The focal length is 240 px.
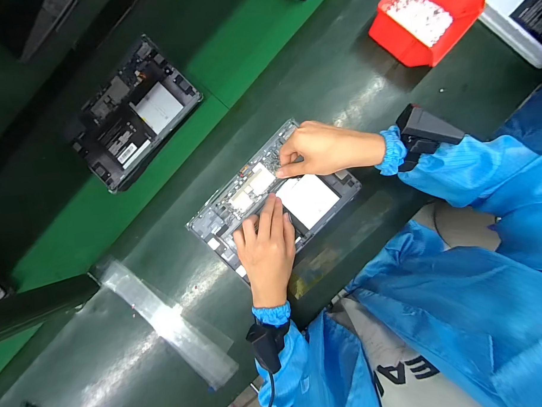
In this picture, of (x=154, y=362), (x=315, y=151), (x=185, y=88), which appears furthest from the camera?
(x=154, y=362)

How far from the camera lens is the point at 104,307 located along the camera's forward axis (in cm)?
49.1

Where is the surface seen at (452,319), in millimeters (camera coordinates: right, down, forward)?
(188, 121, 245)

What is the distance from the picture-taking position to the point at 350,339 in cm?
32.5

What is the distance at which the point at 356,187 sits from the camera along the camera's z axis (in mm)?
386

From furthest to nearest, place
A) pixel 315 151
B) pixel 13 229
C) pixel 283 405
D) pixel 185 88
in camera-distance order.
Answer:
pixel 13 229, pixel 185 88, pixel 283 405, pixel 315 151

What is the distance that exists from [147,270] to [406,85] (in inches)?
24.22

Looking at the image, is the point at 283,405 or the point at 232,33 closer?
the point at 283,405

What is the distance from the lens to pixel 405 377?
0.228 metres

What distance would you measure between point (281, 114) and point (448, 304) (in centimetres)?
38.6

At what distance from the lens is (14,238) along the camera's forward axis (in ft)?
1.792

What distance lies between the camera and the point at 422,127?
10.86 inches

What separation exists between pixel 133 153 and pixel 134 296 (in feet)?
0.948

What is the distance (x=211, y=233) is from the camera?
16.00 inches

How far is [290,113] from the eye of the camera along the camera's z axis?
452 mm

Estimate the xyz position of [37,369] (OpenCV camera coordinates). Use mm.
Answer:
(-514, 366, 519)

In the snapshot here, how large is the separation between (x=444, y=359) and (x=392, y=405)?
0.063 metres

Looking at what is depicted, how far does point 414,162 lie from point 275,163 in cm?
20.2

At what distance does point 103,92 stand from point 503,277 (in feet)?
2.211

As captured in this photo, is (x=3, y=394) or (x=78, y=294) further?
(x=3, y=394)

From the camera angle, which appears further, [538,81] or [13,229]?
[13,229]

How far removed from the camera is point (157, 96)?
0.452m

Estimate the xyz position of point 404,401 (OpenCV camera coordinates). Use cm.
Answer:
(12.0, 17.7, 21.1)
